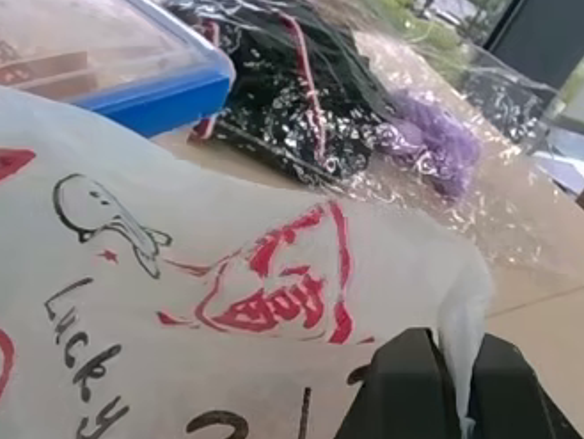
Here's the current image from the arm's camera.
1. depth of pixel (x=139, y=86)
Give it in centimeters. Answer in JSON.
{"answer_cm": 32.4}
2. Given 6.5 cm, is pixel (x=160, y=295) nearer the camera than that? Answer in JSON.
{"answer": false}
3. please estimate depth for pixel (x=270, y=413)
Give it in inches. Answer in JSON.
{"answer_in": 4.3}
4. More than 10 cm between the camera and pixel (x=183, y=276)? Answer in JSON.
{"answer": true}
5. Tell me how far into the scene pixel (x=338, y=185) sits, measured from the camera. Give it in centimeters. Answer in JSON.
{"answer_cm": 46.5}
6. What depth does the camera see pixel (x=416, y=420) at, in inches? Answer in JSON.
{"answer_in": 2.8}
